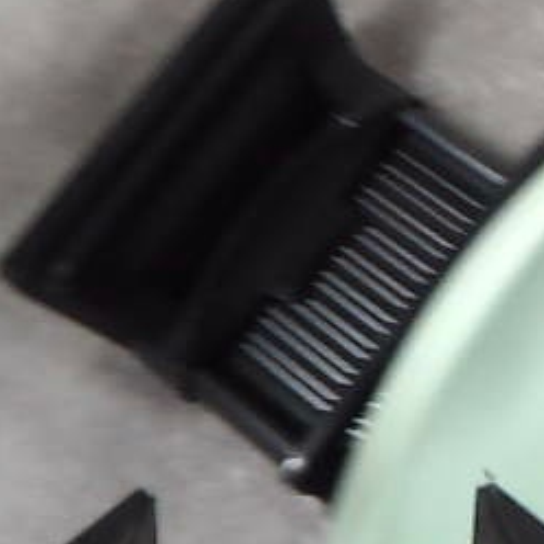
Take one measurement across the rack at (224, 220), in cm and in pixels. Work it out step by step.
Actual size ≈ 11.1 cm
Edges: (163, 381), (381, 76)
Apparent size = √((381 − 163)² + (381 − 76)²) = 375 px
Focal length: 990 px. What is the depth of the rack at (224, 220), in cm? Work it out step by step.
Distance = focal length × actual size / apparent size = 990 × 11.1 / 375 = 29.3 cm
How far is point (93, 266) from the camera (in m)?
0.252
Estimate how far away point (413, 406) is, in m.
0.142
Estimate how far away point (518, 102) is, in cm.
31.1
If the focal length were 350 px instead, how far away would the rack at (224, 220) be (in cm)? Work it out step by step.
Distance = focal length × actual size / apparent size = 350 × 11.1 / 375 = 10.4 cm
